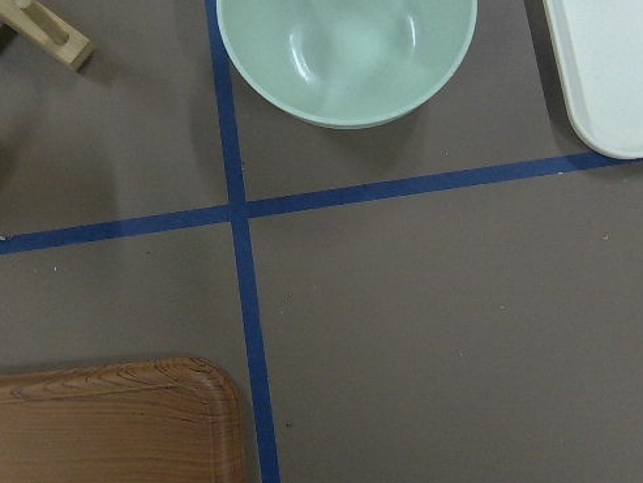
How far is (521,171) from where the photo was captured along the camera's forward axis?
351mm

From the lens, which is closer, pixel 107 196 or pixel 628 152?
pixel 628 152

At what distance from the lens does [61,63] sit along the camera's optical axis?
0.37 m

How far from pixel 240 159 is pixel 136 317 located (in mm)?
108

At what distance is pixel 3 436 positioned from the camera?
1.099 ft

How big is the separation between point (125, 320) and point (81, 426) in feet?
0.20

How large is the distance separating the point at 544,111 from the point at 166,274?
24.3 cm

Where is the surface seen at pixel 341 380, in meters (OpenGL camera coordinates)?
(0.011, -0.078, -0.343)

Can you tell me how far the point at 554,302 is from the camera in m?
0.34

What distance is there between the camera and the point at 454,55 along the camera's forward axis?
0.31m

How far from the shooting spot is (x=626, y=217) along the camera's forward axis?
0.34 m

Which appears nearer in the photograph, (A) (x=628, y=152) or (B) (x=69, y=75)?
(A) (x=628, y=152)

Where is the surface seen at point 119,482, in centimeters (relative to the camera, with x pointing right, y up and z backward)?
(-10.6, -12.7, -32.9)

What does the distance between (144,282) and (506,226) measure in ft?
0.70

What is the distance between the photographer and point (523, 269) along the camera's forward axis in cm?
34.5

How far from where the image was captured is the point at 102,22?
37.4 cm

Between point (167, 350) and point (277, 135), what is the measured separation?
0.14m

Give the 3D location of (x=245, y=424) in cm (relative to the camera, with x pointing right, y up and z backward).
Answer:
(-4.2, -10.1, -34.1)

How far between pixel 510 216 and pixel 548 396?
10.4 centimetres

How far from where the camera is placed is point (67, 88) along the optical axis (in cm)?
37.1

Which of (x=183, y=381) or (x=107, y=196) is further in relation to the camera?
(x=107, y=196)
